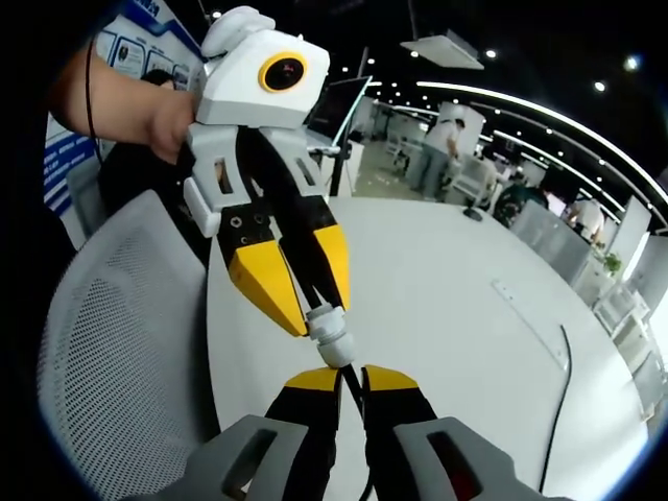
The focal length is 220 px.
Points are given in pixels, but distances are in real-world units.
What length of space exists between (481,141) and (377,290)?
584.9 centimetres

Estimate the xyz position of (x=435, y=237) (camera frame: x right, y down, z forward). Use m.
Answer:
(0.255, -0.061, 0.575)

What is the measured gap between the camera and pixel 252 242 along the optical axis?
0.307 feet

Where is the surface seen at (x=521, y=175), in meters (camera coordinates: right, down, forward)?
(2.970, -1.400, 2.610)

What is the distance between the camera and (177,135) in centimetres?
9.2

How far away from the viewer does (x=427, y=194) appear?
3299 mm

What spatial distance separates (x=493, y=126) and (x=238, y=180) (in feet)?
19.55

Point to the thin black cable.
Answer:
(355, 390)

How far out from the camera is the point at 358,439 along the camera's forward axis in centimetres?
16.9

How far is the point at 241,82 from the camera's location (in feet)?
0.25

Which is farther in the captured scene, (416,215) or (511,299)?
(416,215)

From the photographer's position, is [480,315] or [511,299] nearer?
[480,315]

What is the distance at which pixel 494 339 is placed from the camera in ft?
1.01

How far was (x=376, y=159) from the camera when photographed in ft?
14.88

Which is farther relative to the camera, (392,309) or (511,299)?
(511,299)

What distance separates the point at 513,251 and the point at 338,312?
86.4cm

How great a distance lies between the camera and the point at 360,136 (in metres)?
4.82

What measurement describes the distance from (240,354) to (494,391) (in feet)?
1.15
